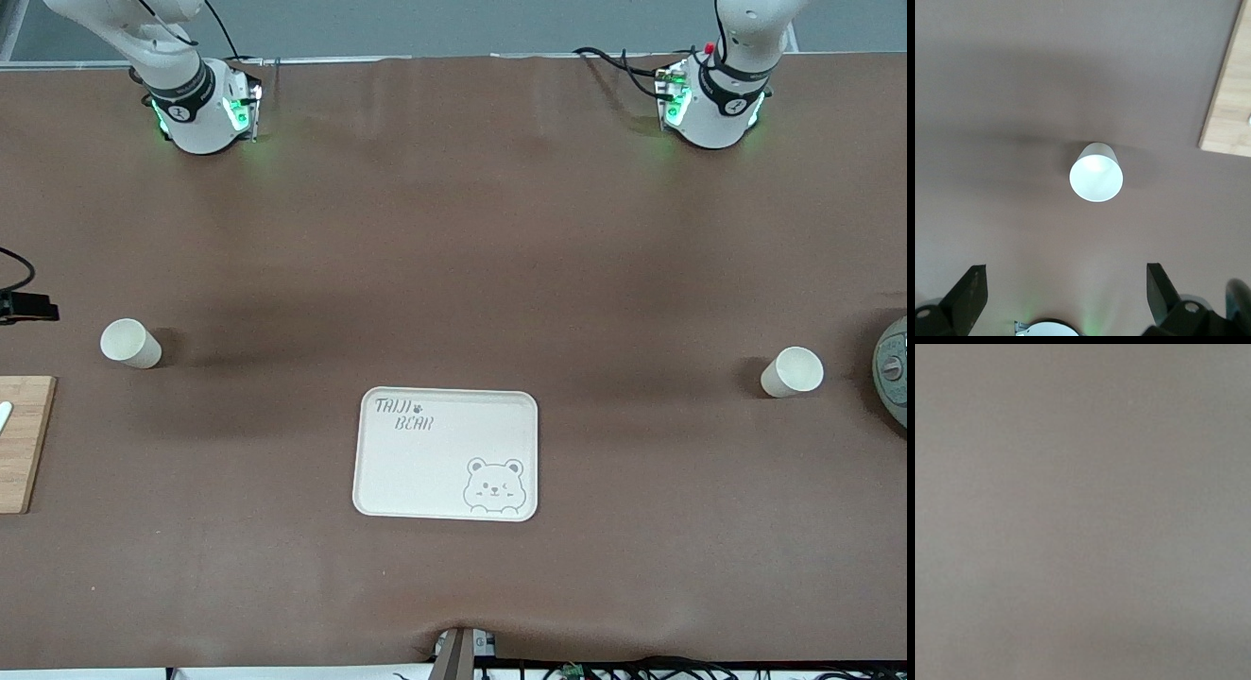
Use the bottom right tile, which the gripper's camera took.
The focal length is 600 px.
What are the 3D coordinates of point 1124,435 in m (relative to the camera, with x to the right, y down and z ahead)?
(0.037, -0.075, 0.637)

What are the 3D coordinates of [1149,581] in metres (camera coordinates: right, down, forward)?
(0.065, 0.072, 0.621)

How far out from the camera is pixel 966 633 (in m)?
0.587

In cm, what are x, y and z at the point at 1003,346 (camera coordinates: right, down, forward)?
(-8.3, -16.8, 63.1)

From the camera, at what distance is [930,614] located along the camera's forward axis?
23.00 inches

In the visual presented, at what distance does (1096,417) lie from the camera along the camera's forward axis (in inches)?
25.01

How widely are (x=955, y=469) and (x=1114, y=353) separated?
19.8 cm

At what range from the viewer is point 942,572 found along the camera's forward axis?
59.1 centimetres

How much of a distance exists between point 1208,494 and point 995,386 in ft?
0.788

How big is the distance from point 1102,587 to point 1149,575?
0.049 meters

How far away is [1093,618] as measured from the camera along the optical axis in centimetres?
60.8

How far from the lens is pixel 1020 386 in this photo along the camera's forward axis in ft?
2.062

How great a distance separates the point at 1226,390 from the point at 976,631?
34.9 cm

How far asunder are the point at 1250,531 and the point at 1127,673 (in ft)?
0.615

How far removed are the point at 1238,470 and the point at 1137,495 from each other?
0.336 feet

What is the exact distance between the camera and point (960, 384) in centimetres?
61.9

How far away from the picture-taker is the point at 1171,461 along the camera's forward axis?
2.102ft

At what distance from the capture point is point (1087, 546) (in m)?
0.617
